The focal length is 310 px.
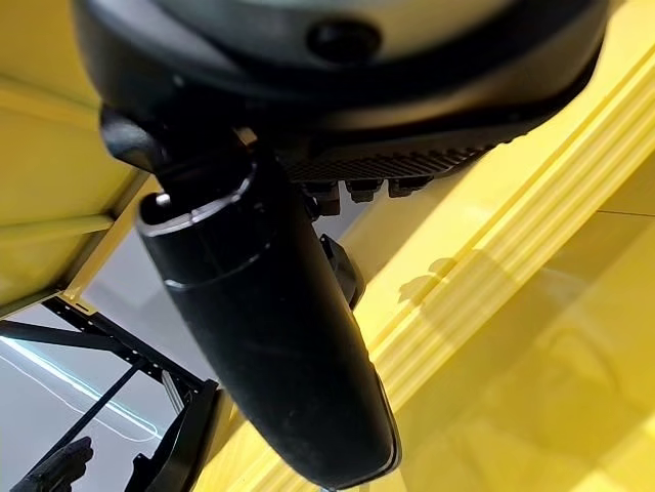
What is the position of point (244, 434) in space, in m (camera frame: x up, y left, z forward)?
(-0.205, 0.094, 0.354)

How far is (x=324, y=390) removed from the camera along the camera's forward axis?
0.230 ft

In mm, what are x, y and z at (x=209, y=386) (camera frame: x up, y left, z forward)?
(-247, 218, 579)

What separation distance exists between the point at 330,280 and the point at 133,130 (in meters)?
0.045

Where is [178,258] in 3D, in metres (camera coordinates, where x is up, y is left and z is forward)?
(-0.001, 0.026, 0.054)

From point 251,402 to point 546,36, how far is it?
0.083 meters

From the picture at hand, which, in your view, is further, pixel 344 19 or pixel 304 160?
pixel 304 160

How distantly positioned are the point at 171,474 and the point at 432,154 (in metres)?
0.465

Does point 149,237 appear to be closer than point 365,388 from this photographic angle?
Yes

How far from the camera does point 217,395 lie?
591 millimetres

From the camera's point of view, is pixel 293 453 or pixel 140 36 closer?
pixel 140 36

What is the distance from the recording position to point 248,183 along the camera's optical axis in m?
0.053

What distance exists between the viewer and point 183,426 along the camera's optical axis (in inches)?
17.75

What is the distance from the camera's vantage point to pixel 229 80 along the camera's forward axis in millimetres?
44

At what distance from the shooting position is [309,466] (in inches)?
3.08

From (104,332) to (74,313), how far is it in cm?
7.9

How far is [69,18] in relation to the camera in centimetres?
30.6

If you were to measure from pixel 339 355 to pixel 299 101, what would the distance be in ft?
0.170

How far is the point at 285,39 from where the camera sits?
0.041 metres

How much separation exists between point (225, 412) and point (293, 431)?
48.3 cm

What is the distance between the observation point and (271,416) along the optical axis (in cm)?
7.1

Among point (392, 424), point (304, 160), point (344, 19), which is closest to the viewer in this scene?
point (344, 19)

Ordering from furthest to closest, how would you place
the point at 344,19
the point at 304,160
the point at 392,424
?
the point at 392,424 → the point at 304,160 → the point at 344,19
